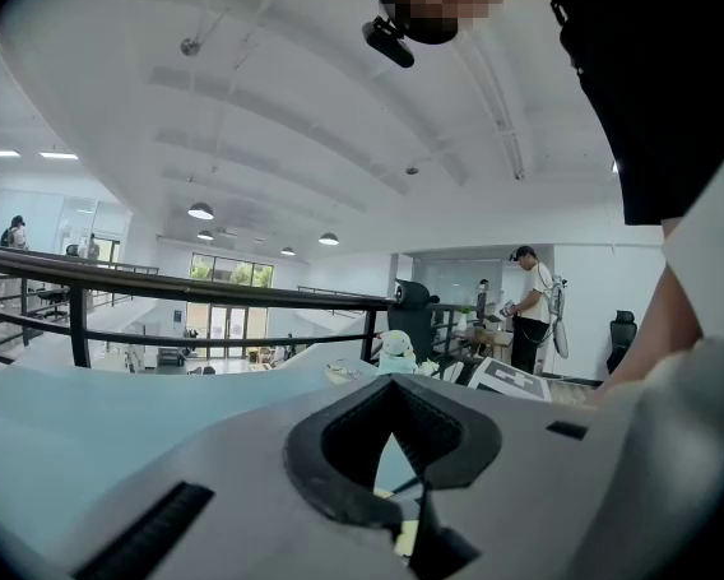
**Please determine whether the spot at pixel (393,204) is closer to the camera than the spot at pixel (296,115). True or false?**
false

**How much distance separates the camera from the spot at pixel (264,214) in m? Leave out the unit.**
5.34

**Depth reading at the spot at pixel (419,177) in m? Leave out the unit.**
3.86

